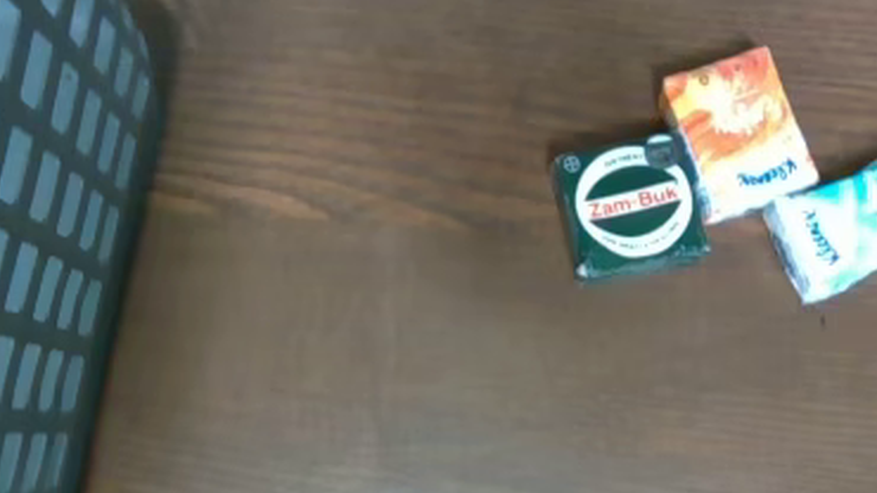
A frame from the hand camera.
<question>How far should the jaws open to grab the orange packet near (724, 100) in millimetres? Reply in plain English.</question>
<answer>It measures about 50mm.</answer>
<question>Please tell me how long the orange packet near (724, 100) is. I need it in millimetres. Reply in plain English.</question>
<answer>About 74mm.</answer>
